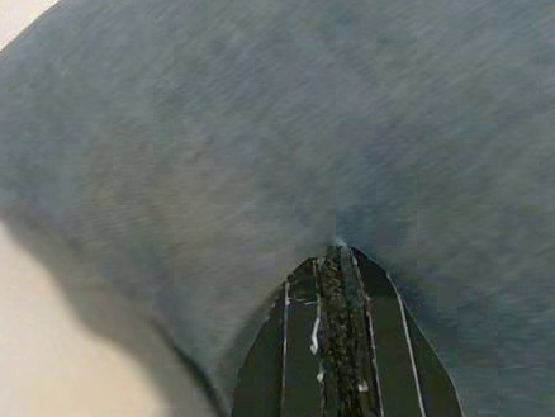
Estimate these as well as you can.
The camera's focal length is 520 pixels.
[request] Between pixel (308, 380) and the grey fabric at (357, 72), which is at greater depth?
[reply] grey fabric at (357, 72)
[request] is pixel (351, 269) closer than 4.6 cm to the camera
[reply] nope
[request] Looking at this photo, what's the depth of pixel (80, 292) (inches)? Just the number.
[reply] 7.1
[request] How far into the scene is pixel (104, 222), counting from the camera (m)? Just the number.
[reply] 0.131
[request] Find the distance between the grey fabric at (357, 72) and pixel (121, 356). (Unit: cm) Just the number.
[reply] 11.9
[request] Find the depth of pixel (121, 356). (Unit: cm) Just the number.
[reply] 17.0
